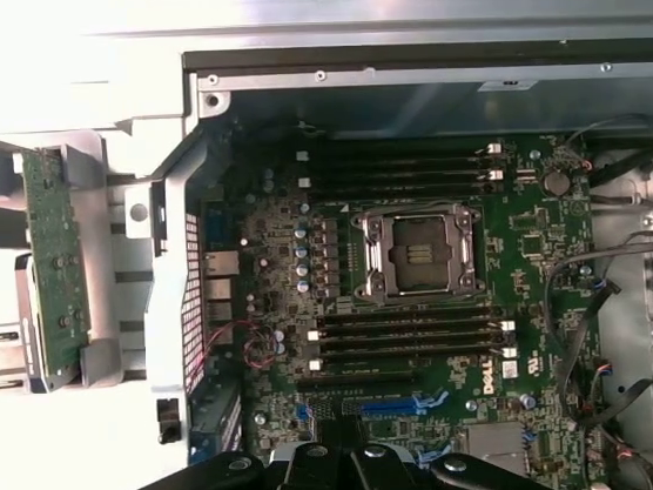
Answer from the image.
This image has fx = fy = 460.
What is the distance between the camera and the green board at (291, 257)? Close to 36.1cm.
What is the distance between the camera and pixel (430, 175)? Close to 36.6cm.
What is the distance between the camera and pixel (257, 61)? Close to 21.3cm.
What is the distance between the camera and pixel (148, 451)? Close to 36.6cm.
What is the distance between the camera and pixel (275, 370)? Close to 35.9cm.
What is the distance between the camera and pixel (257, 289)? Close to 35.8cm.
